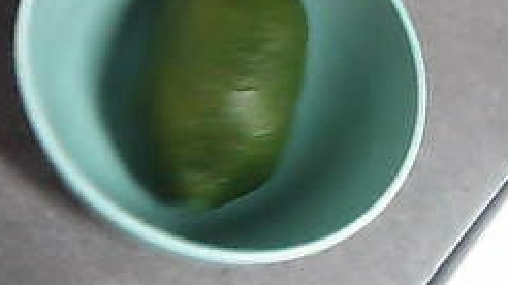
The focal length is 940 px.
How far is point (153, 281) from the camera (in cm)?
30.4
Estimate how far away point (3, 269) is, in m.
0.282
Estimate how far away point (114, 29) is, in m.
0.304
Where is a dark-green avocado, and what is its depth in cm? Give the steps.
Pixel: (215, 79)
Edge pixels: (148, 69), (299, 91)
Span in pixels = sqrt((299 - 148)^2 + (91 - 69)^2) = 153 px
Real span: about 4.7 cm
Depth = focal length * real span / span in pixels = 940 * 4.7 / 153 = 28.9 cm
